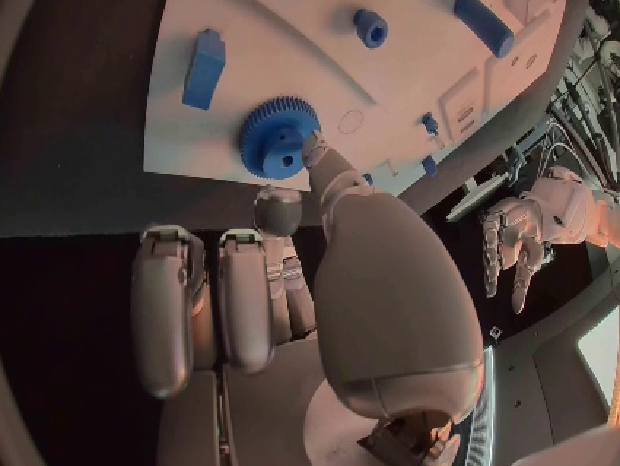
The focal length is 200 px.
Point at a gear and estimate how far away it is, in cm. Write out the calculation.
Pixel: (276, 138)
Opposite edges: (258, 176), (294, 98)
Size in pixels = sqrt((294 - 258)^2 + (176 - 98)^2) = 86 px
True size ≈ 5.2 cm
Depth = focal length * true size / size in pixels = 200 * 5.2 / 86 = 12.1 cm
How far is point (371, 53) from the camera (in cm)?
9.4
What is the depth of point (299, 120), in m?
0.119
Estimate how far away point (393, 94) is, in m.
0.133
